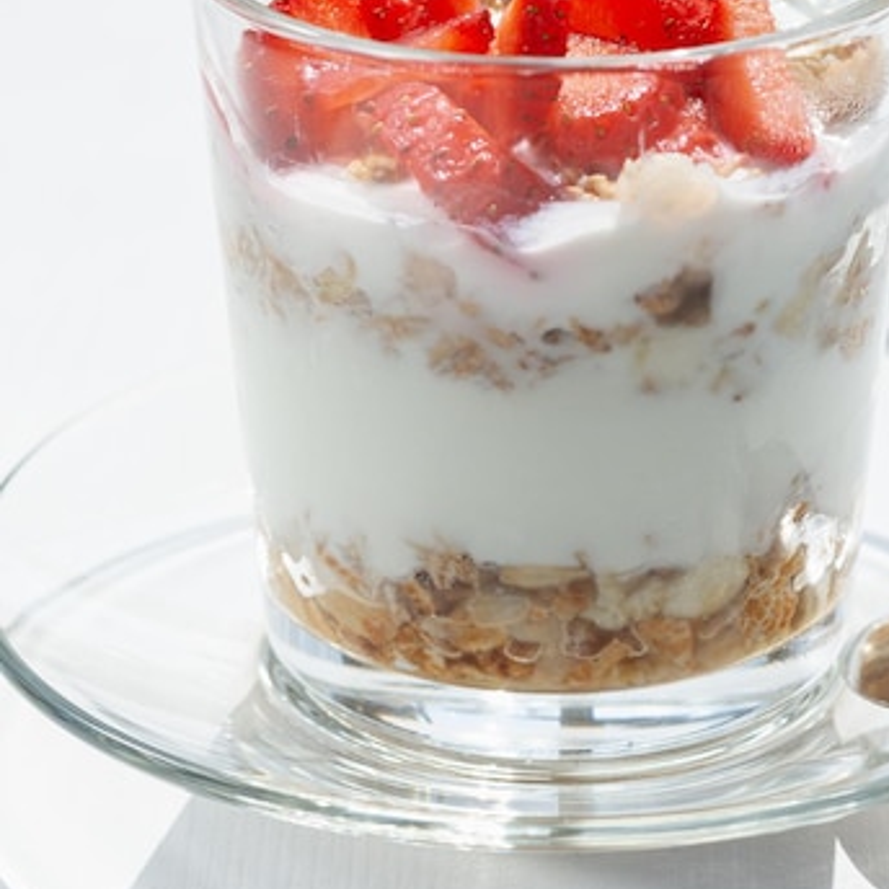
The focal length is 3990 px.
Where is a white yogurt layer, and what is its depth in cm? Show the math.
Pixel: (564, 360)
Opposite edges: (239, 381), (879, 339)
Apparent span = √((879 - 239)² + (381 - 339)²) = 641 px
Physical span ≈ 6.7 cm
Distance = focal length · physical span / apparent span = 3990 · 6.7 / 641 = 41.7 cm
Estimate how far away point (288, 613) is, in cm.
43.8
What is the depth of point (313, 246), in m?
0.411
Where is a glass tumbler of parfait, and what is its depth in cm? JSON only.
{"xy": [554, 270], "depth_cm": 40.1}
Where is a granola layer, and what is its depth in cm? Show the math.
Pixel: (562, 613)
Opposite edges: (298, 618), (830, 603)
Apparent span = √((830 - 298)² + (618 - 603)²) = 532 px
Physical span ≈ 5.7 cm
Distance = focal length · physical span / apparent span = 3990 · 5.7 / 532 = 42.8 cm
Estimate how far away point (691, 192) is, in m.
0.401
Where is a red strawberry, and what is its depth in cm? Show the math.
Pixel: (453, 156)
Opposite edges: (373, 99), (528, 213)
Apparent span = √((528 - 373)² + (213 - 99)²) = 192 px
Physical span ≈ 1.9 cm
Distance = focal length · physical span / apparent span = 3990 · 1.9 / 192 = 39.5 cm
